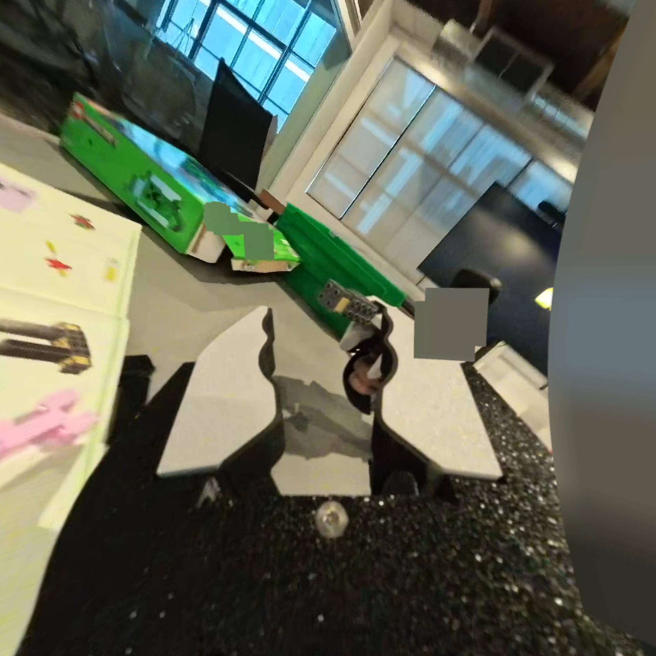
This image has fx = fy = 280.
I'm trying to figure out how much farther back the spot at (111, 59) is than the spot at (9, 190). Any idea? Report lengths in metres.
2.33
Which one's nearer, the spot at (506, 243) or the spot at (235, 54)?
spot at (506, 243)
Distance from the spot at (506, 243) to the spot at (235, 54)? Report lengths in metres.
4.77
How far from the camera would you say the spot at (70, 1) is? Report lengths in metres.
2.40
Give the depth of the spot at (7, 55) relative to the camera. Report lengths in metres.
1.82
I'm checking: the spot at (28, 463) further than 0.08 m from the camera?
yes
